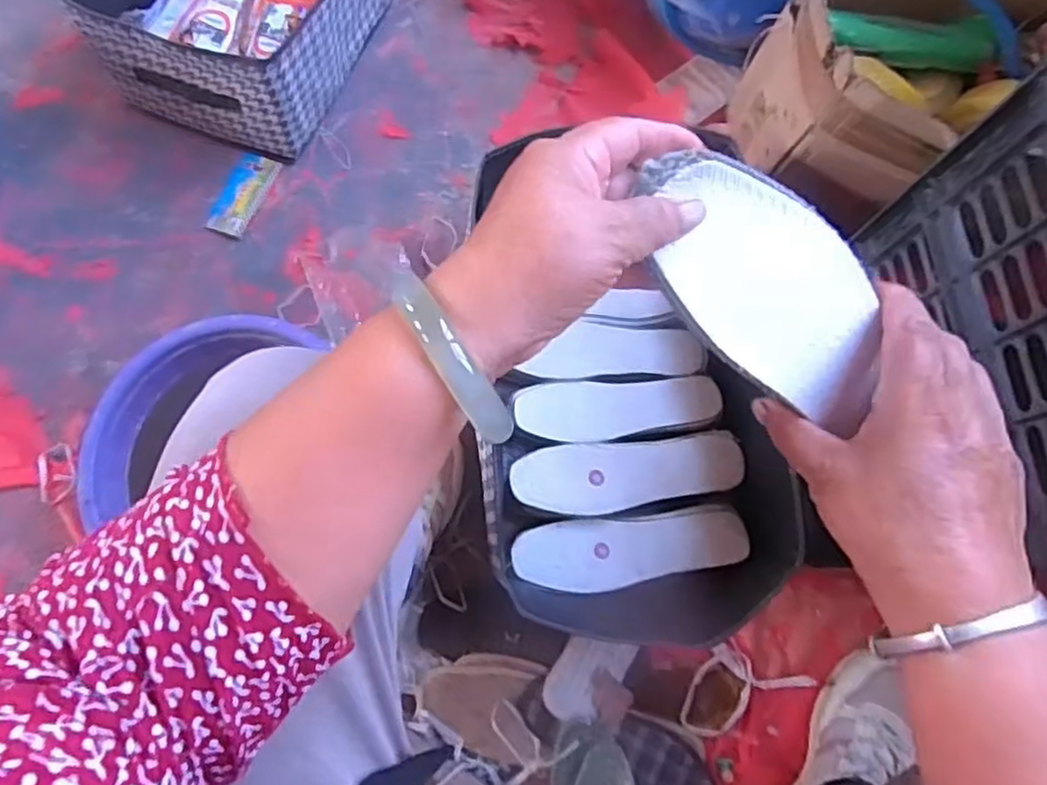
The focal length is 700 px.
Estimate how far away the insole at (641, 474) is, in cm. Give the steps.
Edge pixels: (510, 488), (744, 465)
Real size ≈ 24.0 cm
Size in the image = sqrt((744 - 510)^2 + (488 - 465)^2) = 235 px
Distance = focal length * real size / size in the image = 700 * 24.0 / 235 = 71.5 cm
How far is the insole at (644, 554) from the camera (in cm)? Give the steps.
Edge pixels: (511, 565), (748, 538)
Real size ≈ 23.7 cm
Size in the image = sqrt((748 - 511)^2 + (565 - 538)^2) = 239 px
Distance = focal length * real size / size in the image = 700 * 23.7 / 239 = 69.4 cm
